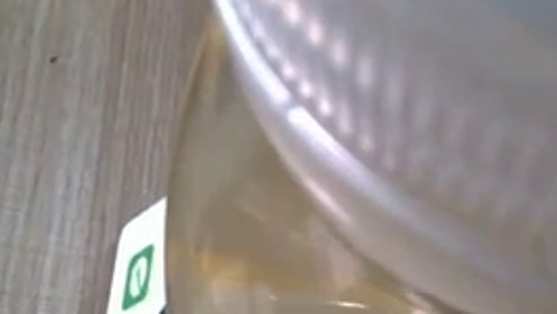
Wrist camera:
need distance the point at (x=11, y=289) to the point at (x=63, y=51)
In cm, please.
approximately 8.8 centimeters
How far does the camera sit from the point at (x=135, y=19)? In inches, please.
approximately 11.0 inches
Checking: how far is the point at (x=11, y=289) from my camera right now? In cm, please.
approximately 21.1 centimeters
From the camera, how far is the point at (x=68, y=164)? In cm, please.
approximately 23.8 centimeters
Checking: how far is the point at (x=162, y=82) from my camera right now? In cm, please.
approximately 27.3 centimeters
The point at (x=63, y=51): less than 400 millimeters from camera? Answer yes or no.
yes
